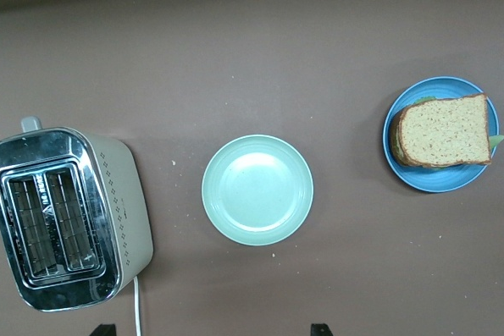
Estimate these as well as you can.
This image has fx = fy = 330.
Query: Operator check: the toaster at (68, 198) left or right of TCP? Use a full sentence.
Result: Horizontally, the toaster at (68, 198) is offset from the gripper to the left.
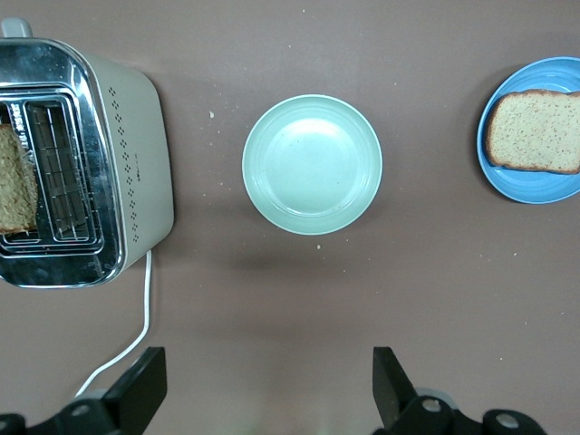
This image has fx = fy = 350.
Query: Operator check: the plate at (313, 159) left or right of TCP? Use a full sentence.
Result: Horizontally, the plate at (313, 159) is offset from the gripper to the right.
